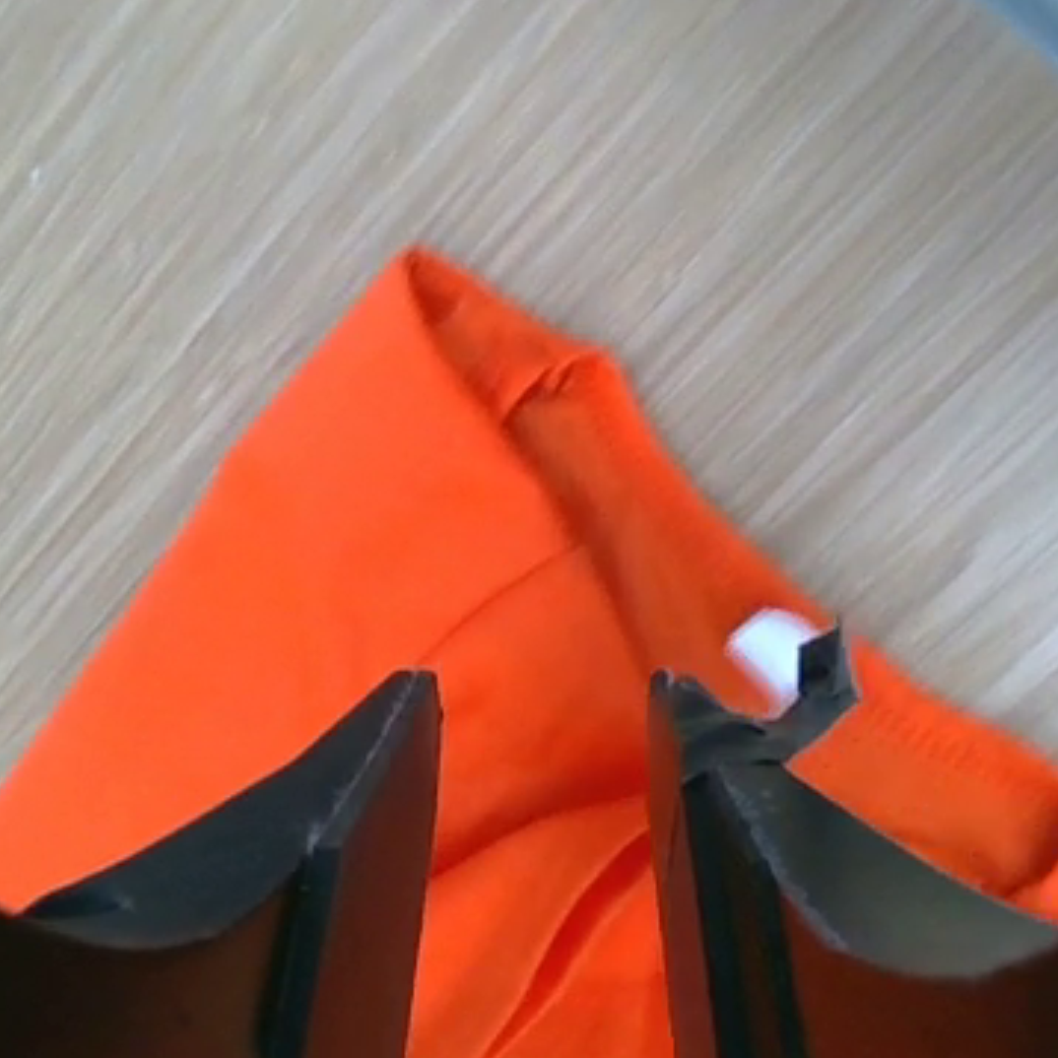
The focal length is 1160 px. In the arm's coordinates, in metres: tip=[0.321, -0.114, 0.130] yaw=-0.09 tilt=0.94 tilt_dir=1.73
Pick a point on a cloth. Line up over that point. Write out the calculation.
Cloth: pixel (409, 536)
Going straight down, the gripper lands at: (712, 659)
Gap right in the picture: about -0.073 m
Gap up in the picture: about 0.029 m
Picture right, in the arm's axes = (cos(yaw), sin(yaw)) = (cos(-0.09), sin(-0.09)) = (0.996, -0.090)
Picture up, in the arm's axes = (-sin(yaw), cos(yaw)) = (0.090, 0.996)
Move = gap right * picture right + gap up * picture up = -0.073 * (0.996, -0.090) + 0.029 * (0.090, 0.996) = (-0.070, 0.035) m
New position = tip + move = (0.321, -0.114) + (-0.070, 0.035) = (0.251, -0.079) m
Distance to move = sqrt((-0.070)^2 + 0.035^2) = 0.078 m
Lined up before the move (within 0.02 m)? 0.078 >= 0.02, so no
